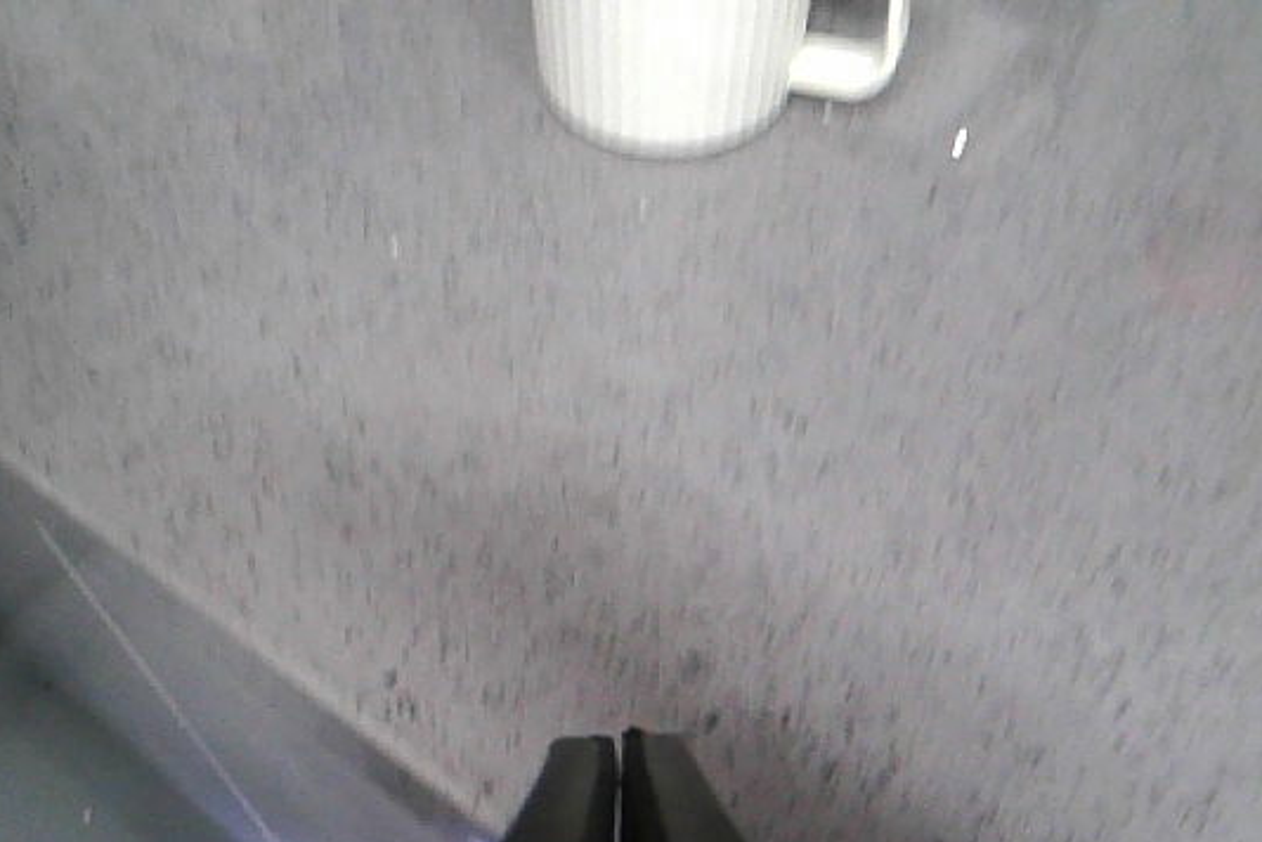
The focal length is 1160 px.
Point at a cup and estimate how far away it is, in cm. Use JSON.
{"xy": [646, 76], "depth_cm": 31.1}
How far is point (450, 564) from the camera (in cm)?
25.8
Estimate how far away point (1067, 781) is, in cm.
22.9
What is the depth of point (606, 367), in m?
0.288
